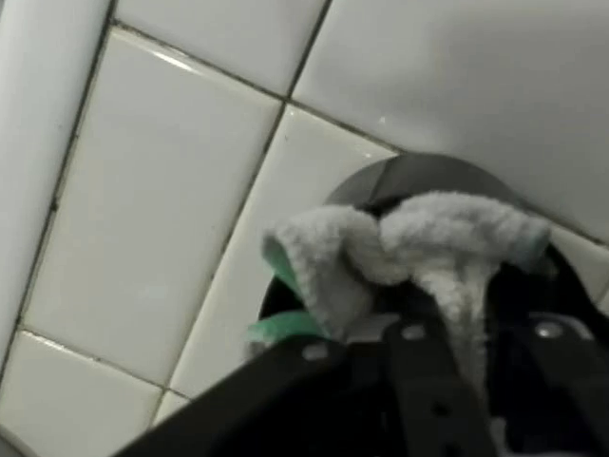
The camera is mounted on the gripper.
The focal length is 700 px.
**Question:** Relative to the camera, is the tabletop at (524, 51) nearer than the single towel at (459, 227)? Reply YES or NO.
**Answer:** NO

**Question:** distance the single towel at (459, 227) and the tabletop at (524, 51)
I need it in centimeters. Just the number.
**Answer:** 6.8

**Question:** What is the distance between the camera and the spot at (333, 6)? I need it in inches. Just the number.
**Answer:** 7.7

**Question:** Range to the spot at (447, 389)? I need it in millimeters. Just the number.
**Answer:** 102

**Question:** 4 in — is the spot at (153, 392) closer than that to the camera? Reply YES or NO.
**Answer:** NO

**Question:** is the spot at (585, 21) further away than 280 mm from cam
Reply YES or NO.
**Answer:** NO

